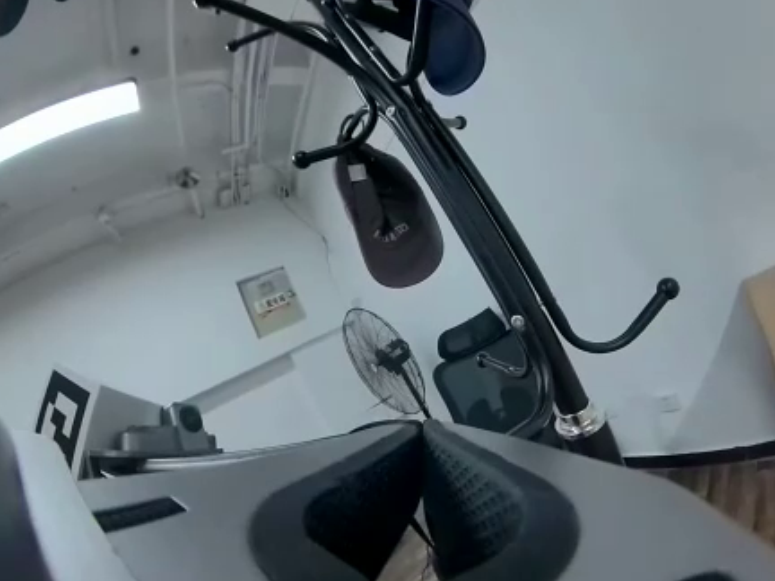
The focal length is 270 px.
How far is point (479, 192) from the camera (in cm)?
25.4
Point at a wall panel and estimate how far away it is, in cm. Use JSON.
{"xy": [275, 298], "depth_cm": 235.3}
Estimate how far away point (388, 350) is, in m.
1.760
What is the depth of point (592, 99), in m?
0.704
